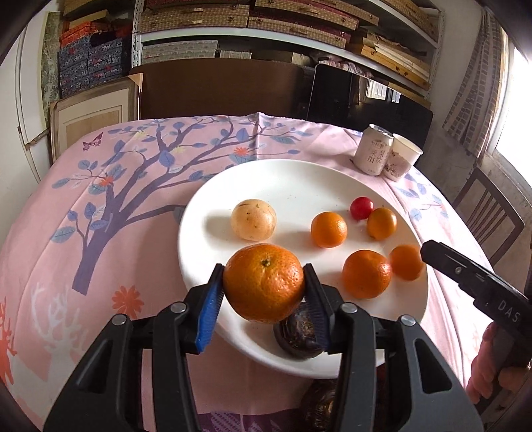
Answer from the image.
(1) Seen from the camera, which is farther off, the large orange mandarin located at [263, 276] or the white plate located at [300, 189]?
Solution: the white plate
(2) Please identify which of the small red fruit located at [361, 207] and the dark fruit located at [294, 332] is nearest the camera.
Solution: the dark fruit
(3) What's the grasp width for the large orange mandarin located at [263, 276]? (Unit: mm)
Solution: 43 mm
(4) How far is it from the large orange mandarin located at [263, 276] over to the white plate located at [300, 189]? (Unit: mm)
Solution: 185 mm
(5) Q: distance between the dark fruit located at [294, 332] and the small red fruit located at [361, 207]? (Unit: mm)
Solution: 174 mm
